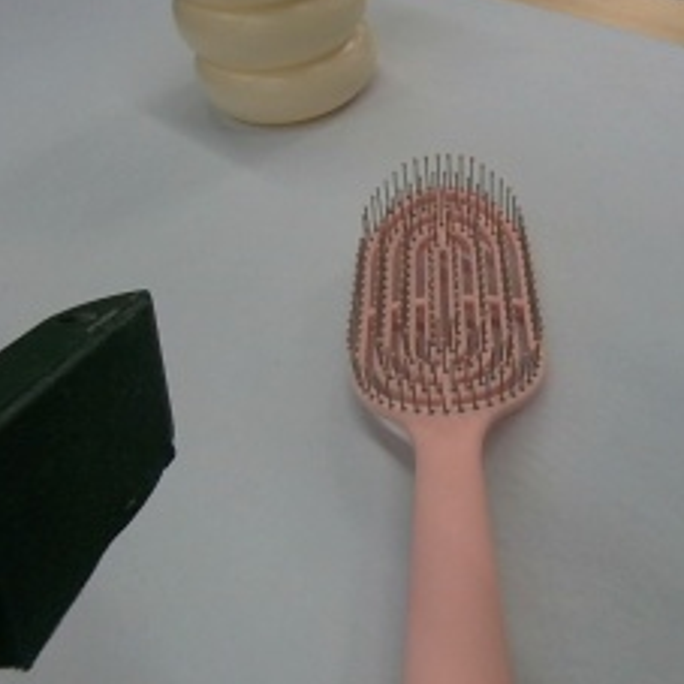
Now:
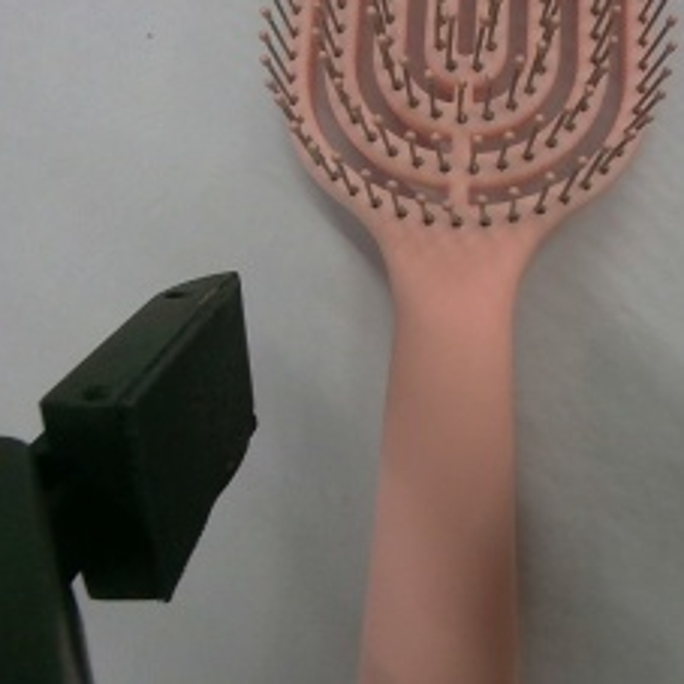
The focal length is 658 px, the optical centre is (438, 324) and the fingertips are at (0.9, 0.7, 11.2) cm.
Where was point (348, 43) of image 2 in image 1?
[385, 343]
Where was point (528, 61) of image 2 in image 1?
[479, 348]
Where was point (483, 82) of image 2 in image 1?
[456, 358]
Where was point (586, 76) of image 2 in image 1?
[507, 351]
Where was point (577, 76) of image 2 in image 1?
[503, 352]
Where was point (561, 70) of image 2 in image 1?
[495, 351]
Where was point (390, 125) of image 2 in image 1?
[407, 377]
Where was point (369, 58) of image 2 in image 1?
[397, 351]
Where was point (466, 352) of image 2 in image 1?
[457, 473]
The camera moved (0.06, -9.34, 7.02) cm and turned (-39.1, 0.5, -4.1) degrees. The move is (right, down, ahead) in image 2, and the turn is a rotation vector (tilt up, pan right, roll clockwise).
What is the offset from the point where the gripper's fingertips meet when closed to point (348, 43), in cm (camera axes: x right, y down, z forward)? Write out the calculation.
Match in image 1: (385, 343)
Lens distortion: small
With the camera's turn undone = (385, 343) rotated by (39.1, -0.5, 4.1) degrees = (382, -186)
Disparity in y = -186 - 43 = -229 px
Pixels from centre = -186 - 324 = -510 px
Depth = (focal length · move down - pixels from centre · move ahead) / disparity = (658 · (-9.34) - (-510) · 7.02) / (-229) = (-6145.72 - (-3580.2)) / (-229) = -2565.52 / (-229) = 11.2 cm
Right of the camera = (x - centre x) · depth / focal length = (348 - 438) · 11.2 / 658 = -1.5 cm
Down from the camera = (y - centre y) · depth / focal length = (43 - 324) · 11.2 / 658 = -4.8 cm
From the fingertips = (right, down, depth) - fingertips = (-1.5, -4.8, 11.2) - (0.9, 0.7, 11.2) = (-2.4, -5.5, 0.0) cm
Between the fingers? no
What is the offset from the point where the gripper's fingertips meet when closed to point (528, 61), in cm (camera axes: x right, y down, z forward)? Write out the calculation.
Match in image 1: (479, 348)
Lens distortion: small
With the camera's turn undone = (479, 348) rotated by (39.1, -0.5, 4.1) degrees = (500, -167)
Disparity in y = -167 - 61 = -228 px
Pixels from centre = -167 - 324 = -491 px
Depth = (focal length · move down - pixels from centre · move ahead) / disparity = (658 · (-9.34) - (-491) · 7.02) / (-228) = (-6145.72 - (-3446.82)) / (-228) = -2698.9 / (-228) = 11.8 cm
Right of the camera = (x - centre x) · depth / focal length = (528 - 438) · 11.8 / 658 = 1.6 cm
Down from the camera = (y - centre y) · depth / focal length = (61 - 324) · 11.8 / 658 = -4.7 cm
From the fingertips = (right, down, depth) - fingertips = (1.6, -4.7, 11.8) - (0.9, 0.7, 11.2) = (0.7, -5.4, 0.6) cm
Between the fingers? no
